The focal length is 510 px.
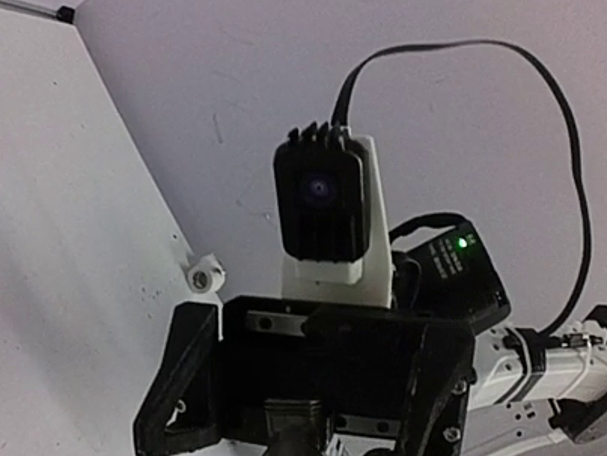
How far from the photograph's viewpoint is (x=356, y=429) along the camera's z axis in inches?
8.84

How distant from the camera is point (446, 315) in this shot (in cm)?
27.7

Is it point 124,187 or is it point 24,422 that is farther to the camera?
point 124,187

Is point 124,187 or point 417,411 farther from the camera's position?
point 124,187

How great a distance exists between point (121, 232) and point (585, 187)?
23.59 inches

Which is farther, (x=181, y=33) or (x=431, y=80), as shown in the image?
(x=181, y=33)

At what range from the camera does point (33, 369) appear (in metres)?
0.37

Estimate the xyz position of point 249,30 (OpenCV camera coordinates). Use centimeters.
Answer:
(-7.6, -27.8, 68.3)

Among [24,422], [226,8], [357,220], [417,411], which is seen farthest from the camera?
[226,8]

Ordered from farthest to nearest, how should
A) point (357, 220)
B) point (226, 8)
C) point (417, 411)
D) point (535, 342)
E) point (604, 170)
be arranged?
point (226, 8) > point (604, 170) > point (535, 342) > point (357, 220) > point (417, 411)

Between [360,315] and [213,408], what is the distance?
0.252 ft

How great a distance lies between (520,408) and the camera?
46.7 cm

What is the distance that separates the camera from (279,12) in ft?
2.20

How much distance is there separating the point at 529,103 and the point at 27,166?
23.91 inches

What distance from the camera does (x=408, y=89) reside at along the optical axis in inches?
25.75

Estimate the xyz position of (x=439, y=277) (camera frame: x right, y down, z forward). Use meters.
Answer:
(0.076, 0.028, 0.280)

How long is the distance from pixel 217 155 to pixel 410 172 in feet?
0.88

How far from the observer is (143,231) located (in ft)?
2.05

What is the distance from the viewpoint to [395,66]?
0.65 m

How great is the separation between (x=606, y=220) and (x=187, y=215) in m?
0.59

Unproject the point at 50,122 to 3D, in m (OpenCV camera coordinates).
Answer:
(-0.295, -0.126, 0.543)

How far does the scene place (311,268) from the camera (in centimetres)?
23.0

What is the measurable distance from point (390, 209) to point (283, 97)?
8.35 inches
